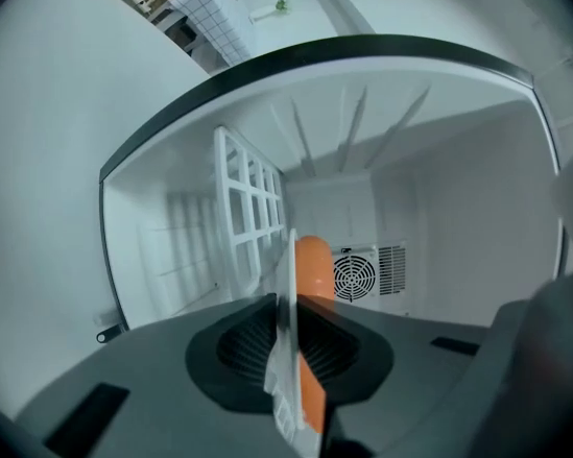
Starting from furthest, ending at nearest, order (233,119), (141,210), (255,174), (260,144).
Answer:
(141,210), (255,174), (260,144), (233,119)

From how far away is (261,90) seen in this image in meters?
0.061

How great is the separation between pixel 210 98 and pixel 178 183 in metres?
0.140

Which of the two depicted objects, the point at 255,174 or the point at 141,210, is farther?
the point at 141,210

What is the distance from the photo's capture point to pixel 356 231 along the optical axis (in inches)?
9.86

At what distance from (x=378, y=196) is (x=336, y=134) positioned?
0.170m

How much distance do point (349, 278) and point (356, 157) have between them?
0.627 ft

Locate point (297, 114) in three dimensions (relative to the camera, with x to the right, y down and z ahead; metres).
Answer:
(0.007, -0.070, 0.082)

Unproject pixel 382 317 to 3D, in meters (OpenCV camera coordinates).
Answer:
(0.047, 0.045, 0.067)

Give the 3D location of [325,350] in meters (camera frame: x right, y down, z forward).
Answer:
(0.021, 0.065, 0.073)

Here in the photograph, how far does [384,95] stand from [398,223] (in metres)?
0.223

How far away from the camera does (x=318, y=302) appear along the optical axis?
0.316 ft

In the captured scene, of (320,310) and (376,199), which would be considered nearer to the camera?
(320,310)

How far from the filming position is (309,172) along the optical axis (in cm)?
21.0

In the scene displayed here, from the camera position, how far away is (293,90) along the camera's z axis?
62 millimetres

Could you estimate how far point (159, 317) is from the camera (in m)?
0.167

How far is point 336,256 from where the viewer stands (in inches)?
10.26

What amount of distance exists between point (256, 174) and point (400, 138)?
0.141 meters

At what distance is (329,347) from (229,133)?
13.7cm

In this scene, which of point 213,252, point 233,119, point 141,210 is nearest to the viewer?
point 233,119

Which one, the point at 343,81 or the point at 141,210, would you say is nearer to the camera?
the point at 343,81

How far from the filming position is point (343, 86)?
6.0 cm

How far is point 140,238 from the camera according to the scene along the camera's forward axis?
0.524 feet
